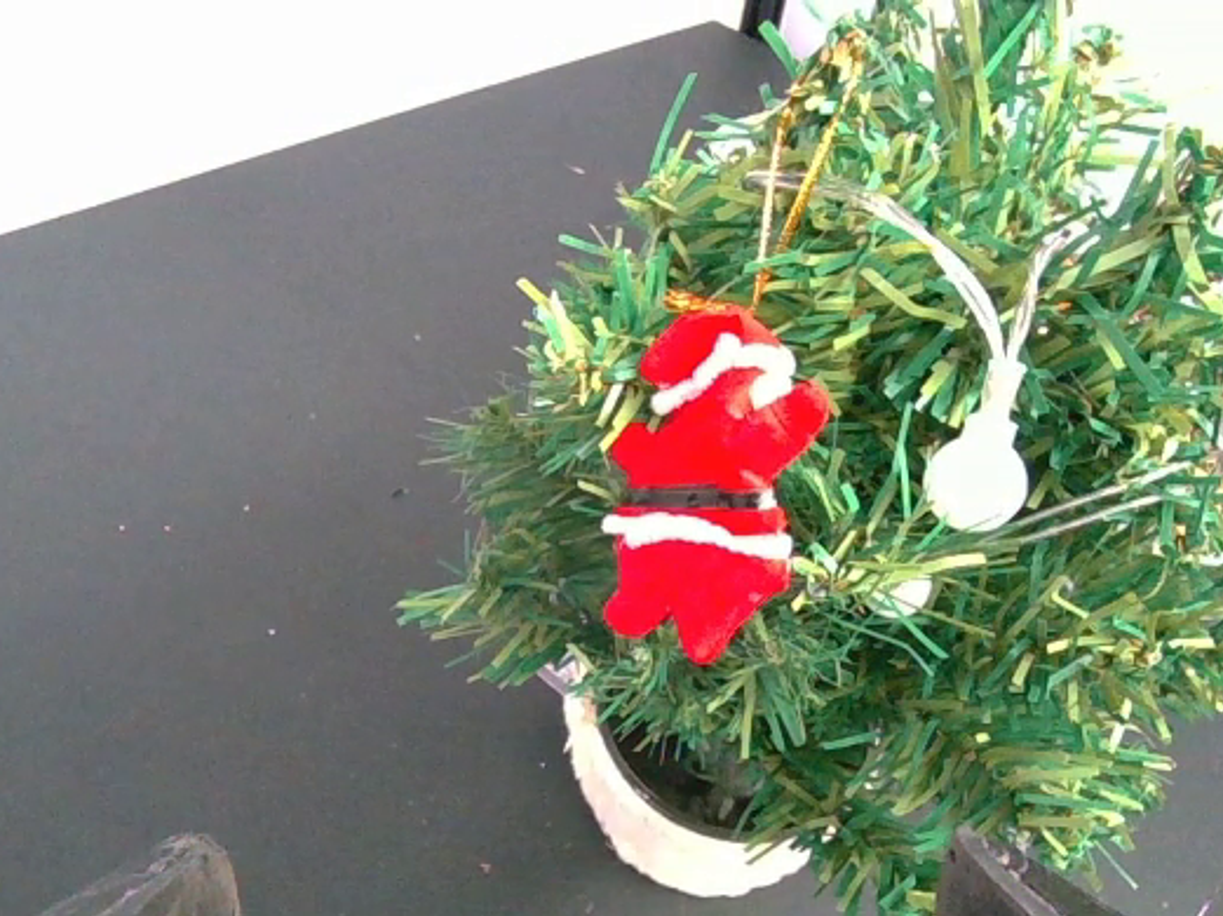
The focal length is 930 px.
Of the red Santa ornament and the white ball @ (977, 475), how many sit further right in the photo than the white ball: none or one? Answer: None.
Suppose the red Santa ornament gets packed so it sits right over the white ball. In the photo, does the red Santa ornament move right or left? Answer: Right.
